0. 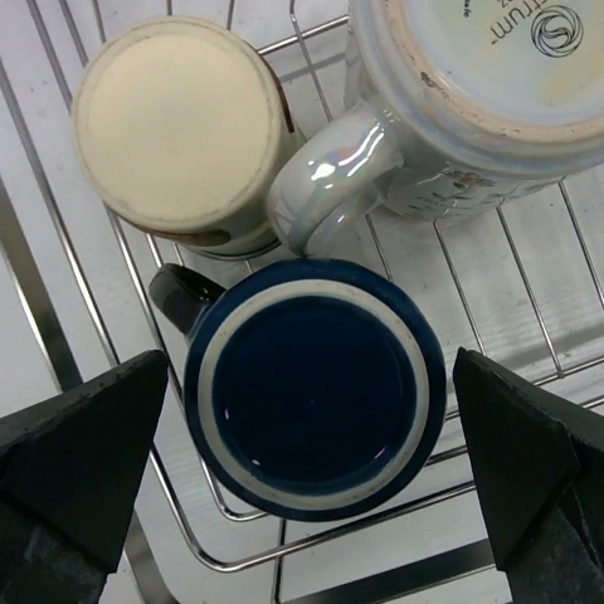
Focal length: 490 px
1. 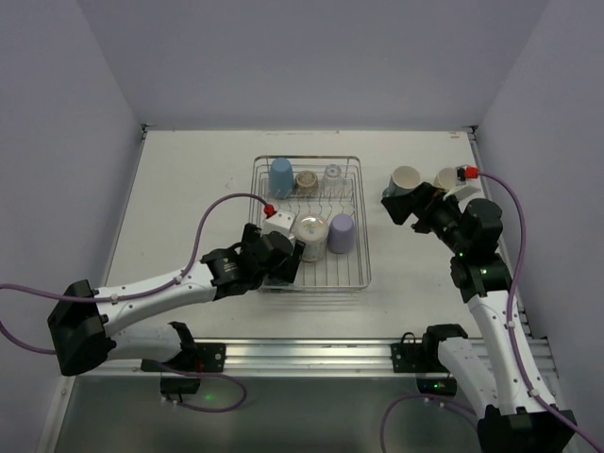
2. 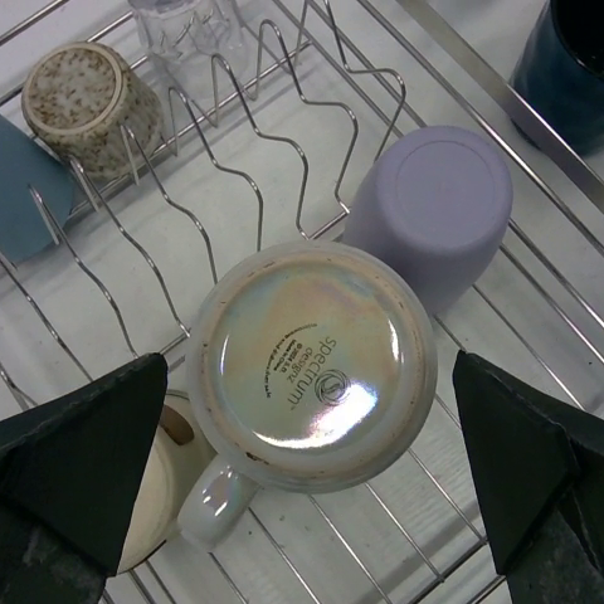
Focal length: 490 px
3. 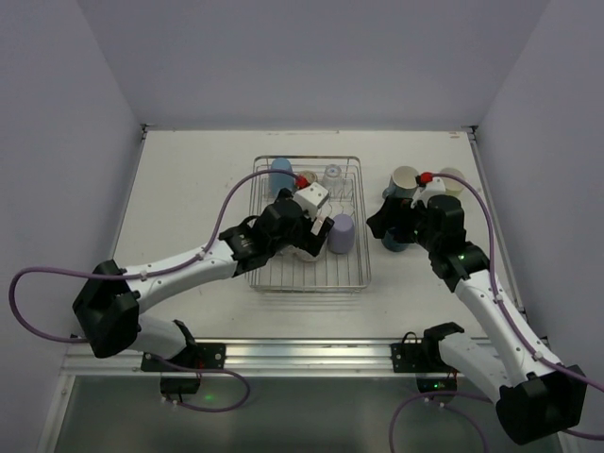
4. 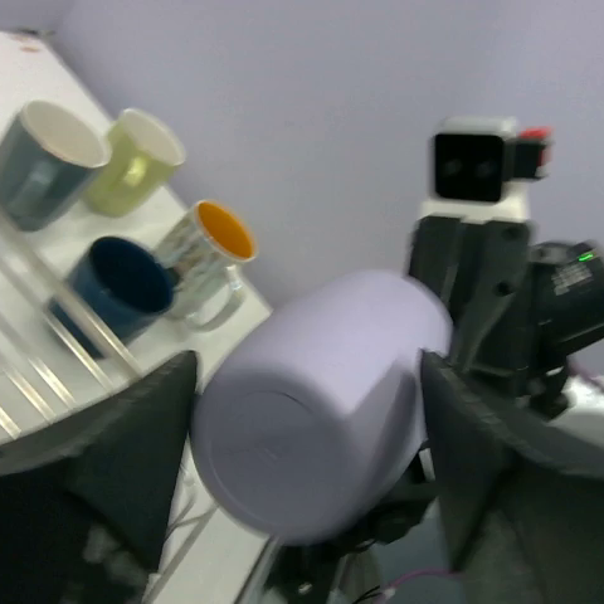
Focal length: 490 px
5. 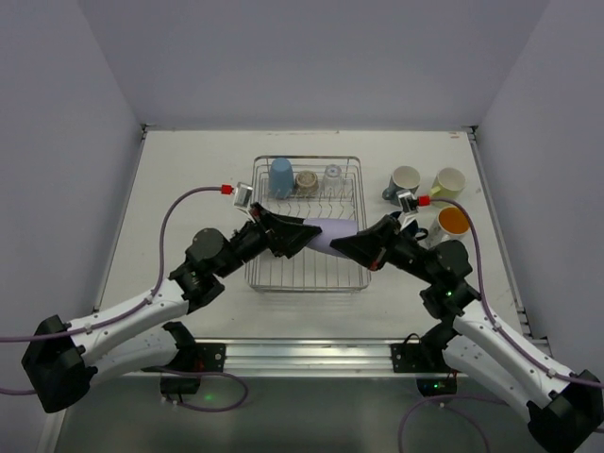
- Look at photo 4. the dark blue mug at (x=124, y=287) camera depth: 49.6 centimeters
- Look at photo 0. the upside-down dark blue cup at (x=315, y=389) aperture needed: 7.9 centimeters
